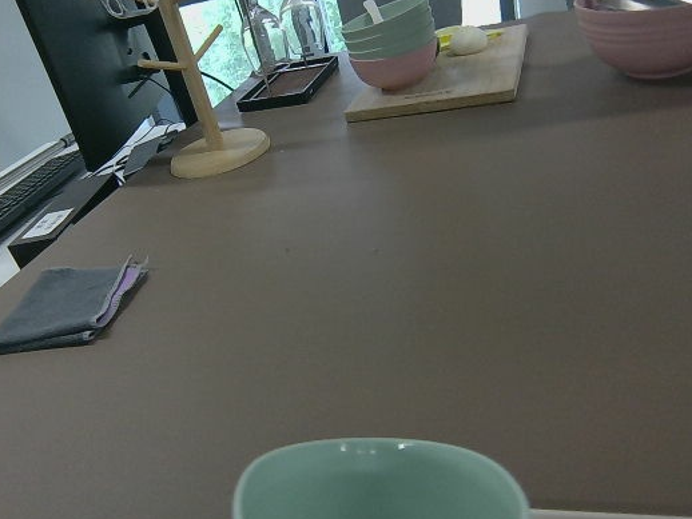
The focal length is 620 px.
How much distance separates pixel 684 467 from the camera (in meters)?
0.303

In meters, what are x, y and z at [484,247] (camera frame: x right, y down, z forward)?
(0.114, -0.010, 0.514)

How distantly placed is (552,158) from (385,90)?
33.0 centimetres

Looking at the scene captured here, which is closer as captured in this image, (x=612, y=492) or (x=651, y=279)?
(x=612, y=492)

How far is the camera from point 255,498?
15.3 centimetres

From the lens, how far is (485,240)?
526 mm

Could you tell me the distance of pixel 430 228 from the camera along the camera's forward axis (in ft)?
1.820

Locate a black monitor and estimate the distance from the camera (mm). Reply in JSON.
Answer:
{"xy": [70, 38], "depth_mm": 790}

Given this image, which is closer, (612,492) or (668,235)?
(612,492)

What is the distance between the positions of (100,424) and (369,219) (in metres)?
0.305

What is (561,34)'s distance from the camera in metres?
1.055

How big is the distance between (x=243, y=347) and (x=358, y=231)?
0.608 feet

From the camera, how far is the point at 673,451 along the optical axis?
0.311 meters

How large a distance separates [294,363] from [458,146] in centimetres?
43.5

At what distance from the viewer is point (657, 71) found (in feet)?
2.303

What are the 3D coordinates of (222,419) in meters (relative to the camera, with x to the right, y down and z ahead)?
(-0.070, 0.091, 0.354)

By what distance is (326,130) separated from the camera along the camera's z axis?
2.807 ft

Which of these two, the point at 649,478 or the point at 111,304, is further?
the point at 111,304
